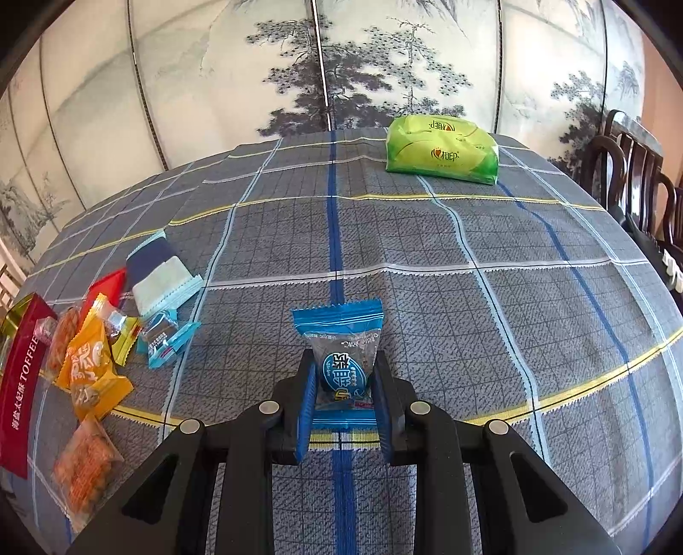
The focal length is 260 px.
Depth-wise, of the blue wrapped candy @ (342,354) and the green tissue pack @ (442,150), the nearer is the blue wrapped candy.
Depth-wise, of point (242,335) and point (269,445), the nearer is point (269,445).
Depth-wise, of point (228,372) and point (337,245), the nearer is point (228,372).
Depth-wise, of point (404,72) and point (474,282), the nearer is point (474,282).
The camera is separated from point (130,219) by 32 cm.
The Euclidean distance from the blue wrapped candy @ (342,354) to the green tissue pack @ (442,150) measures 26 cm.
